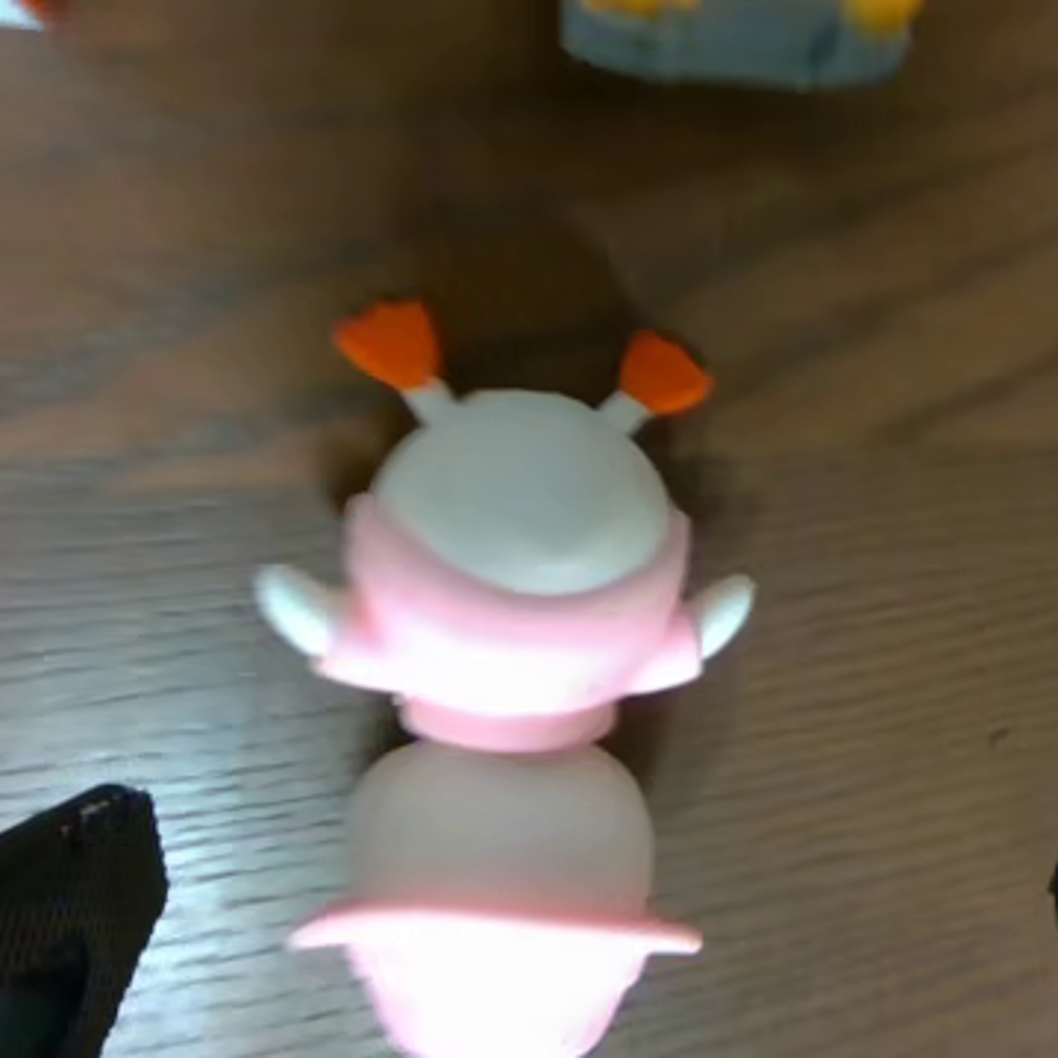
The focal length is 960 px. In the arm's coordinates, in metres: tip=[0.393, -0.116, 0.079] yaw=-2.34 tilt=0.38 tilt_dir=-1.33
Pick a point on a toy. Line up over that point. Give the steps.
Toy: pixel (506, 615)
Where the gripper would land: (532, 722)
Offset right in the image ≈ -0.005 m
Offset up in the image ≈ 0.018 m
Image right, in the arm's axes = (cos(yaw), sin(yaw)) = (cos(-2.34), sin(-2.34)) = (-0.696, -0.718)
Image up, in the arm's axes = (-sin(yaw), cos(yaw)) = (0.718, -0.696)
Move = offset right × image right + offset up × image up = -0.005 × (-0.696, -0.718) + 0.018 × (0.718, -0.696) = (0.016, -0.009) m
Target = tip + move = (0.393, -0.116) + (0.016, -0.009) = (0.409, -0.125) m
Distance to move = √(0.016² + (-0.009)²) = 0.018 m
Lined up before the move (within 0.02 m)? 0.018 < 0.02, so yes
